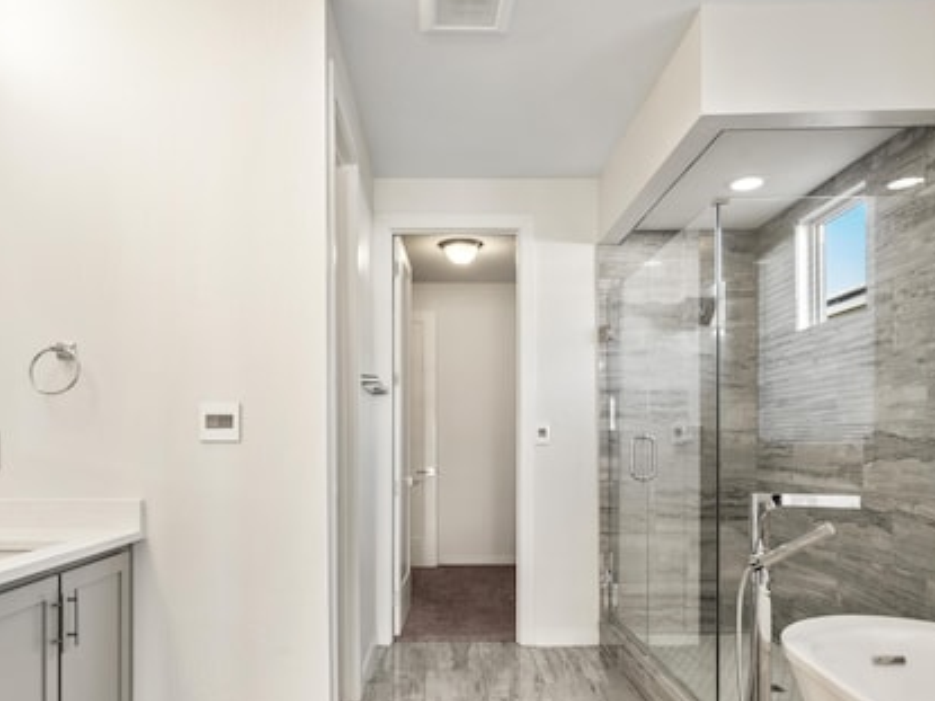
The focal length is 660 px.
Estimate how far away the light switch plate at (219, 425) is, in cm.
207.6
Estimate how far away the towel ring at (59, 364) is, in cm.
206.1
